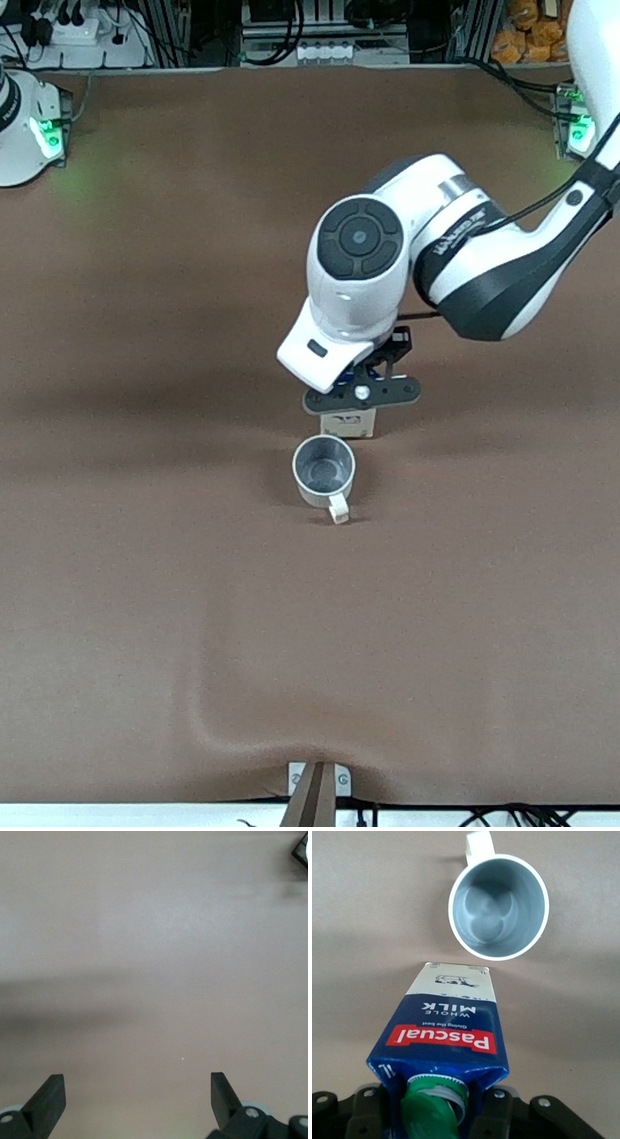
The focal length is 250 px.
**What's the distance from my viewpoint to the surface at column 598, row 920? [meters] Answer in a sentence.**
Seen from the camera, the surface at column 598, row 920 lies at a depth of 0.299 m.

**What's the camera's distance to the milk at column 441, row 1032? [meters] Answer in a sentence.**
From the lens, the milk at column 441, row 1032 is about 0.133 m away.

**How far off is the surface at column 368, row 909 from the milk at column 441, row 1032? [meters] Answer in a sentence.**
The segment joining the milk at column 441, row 1032 and the surface at column 368, row 909 has a length of 0.223 m.

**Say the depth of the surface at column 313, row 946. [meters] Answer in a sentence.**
The distance from the camera to the surface at column 313, row 946 is 0.303 m.

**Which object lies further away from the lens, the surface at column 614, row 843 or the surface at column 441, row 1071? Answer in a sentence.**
Given the surface at column 614, row 843 and the surface at column 441, row 1071, the farther one from the lens is the surface at column 614, row 843.

